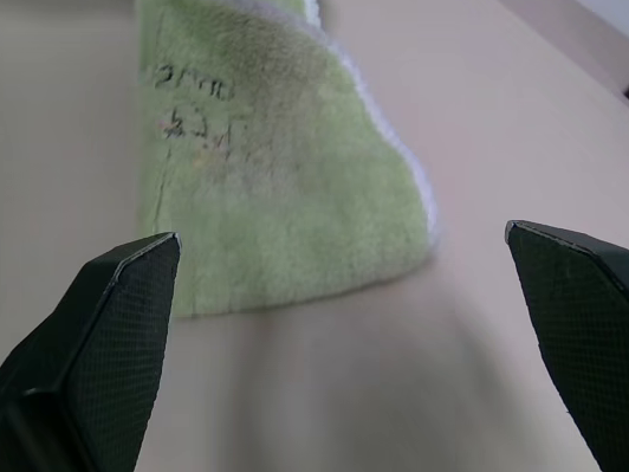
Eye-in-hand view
**Question:** I need to know if the spot at 247,432 is closer than 32 cm to the camera. Format: JSON
**Answer:** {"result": true}

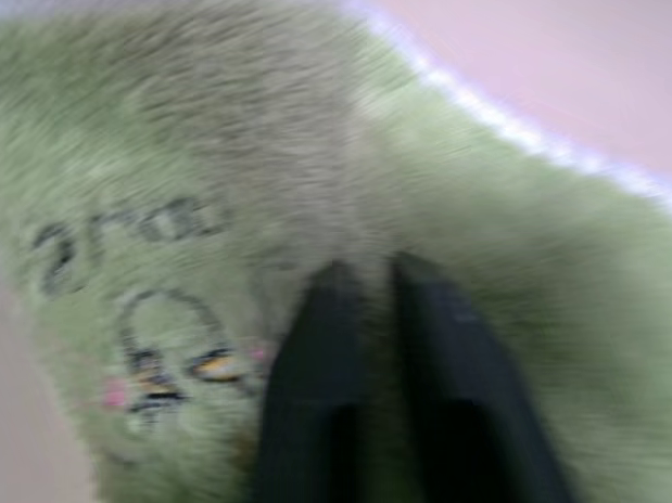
**Question:** I need to know if the spot at 469,131 is closer than 5.9 cm to the camera. Format: JSON
**Answer:** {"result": false}

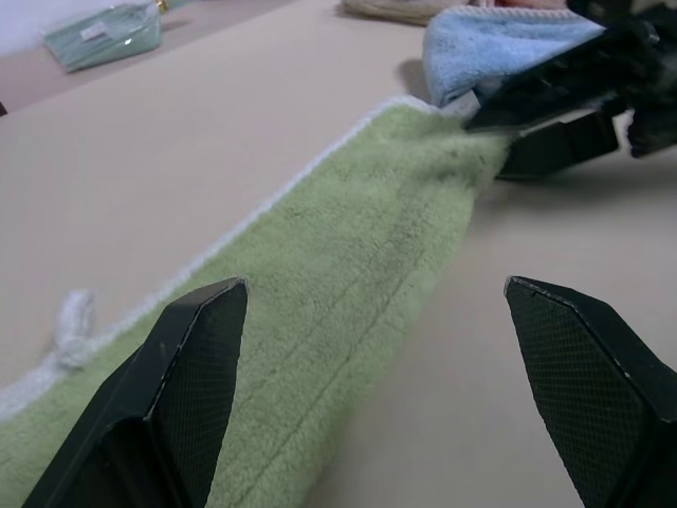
**Question:** I need to know if the spot at 441,106 is closer than 20 cm to the camera. Format: JSON
**Answer:** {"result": false}

